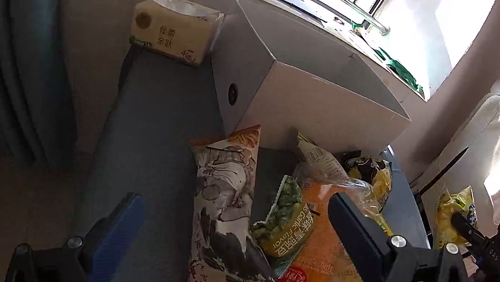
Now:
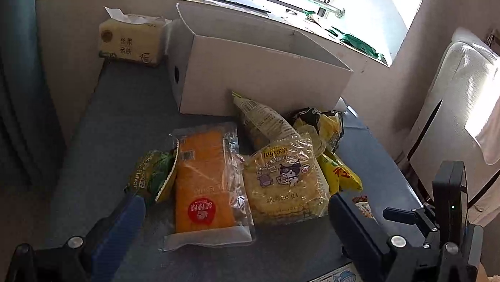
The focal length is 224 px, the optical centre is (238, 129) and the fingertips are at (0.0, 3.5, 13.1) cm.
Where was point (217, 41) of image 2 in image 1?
[296, 72]
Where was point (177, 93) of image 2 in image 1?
[227, 113]
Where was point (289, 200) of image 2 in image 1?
[350, 276]
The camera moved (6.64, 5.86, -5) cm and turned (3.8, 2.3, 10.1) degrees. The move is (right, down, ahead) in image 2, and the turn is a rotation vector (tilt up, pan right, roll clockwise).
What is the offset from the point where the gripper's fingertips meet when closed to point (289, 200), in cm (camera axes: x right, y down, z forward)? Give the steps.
In image 1: (350, 276)
Lens distortion: too large to triangulate
Depth by eye ≈ 19.3 cm
Right of the camera ≈ 4.7 cm
Down from the camera ≈ 6.5 cm
From the fingertips = (right, down, depth) − fingertips = (4.7, 6.5, 19.3) − (0.0, 3.5, 13.1) = (4.7, 3.0, 6.2) cm
Is that point where the fingertips would close? no
